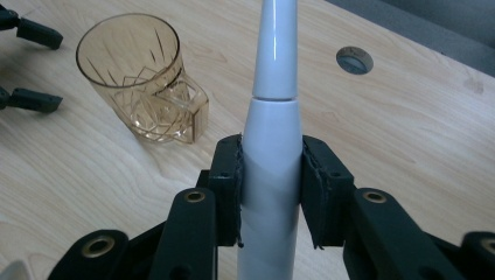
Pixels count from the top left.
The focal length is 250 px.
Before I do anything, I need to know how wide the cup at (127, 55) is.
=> Roughly 7.1 cm.
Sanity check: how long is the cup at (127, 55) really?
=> Maybe 12.4 cm.
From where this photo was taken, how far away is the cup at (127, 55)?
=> That's 24.0 cm.
